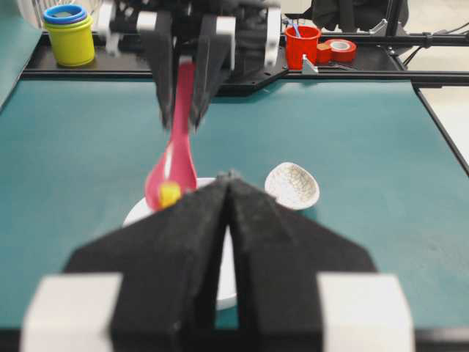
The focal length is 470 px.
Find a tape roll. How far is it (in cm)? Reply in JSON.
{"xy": [337, 50], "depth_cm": 83.4}
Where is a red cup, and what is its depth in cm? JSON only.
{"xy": [302, 43], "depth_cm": 79.1}
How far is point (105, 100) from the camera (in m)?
0.720
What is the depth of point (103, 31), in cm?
30.2
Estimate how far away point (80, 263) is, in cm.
6.5
